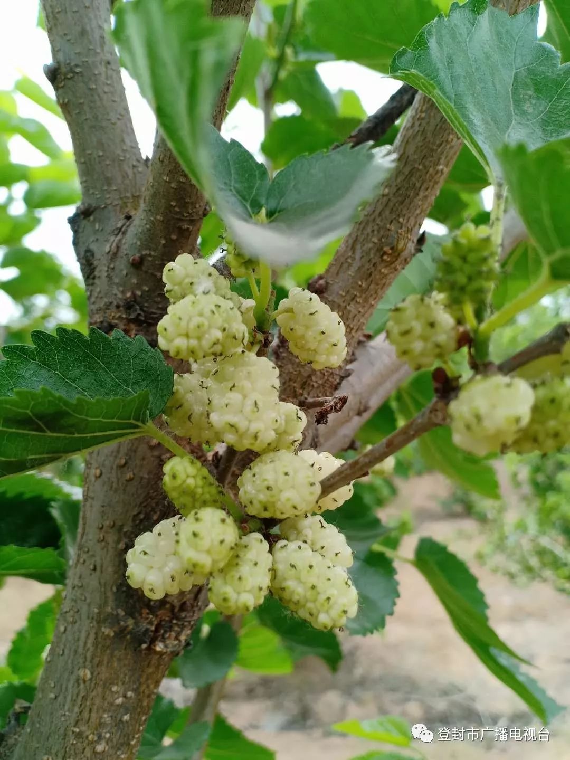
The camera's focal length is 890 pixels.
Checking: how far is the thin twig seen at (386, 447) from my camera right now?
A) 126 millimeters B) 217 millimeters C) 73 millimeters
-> B
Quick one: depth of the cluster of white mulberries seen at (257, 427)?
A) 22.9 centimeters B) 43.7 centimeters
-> A
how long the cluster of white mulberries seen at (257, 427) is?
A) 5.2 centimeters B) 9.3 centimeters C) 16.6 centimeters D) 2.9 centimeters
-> B
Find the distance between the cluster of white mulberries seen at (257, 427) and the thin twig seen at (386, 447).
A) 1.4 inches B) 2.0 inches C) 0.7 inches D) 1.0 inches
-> A
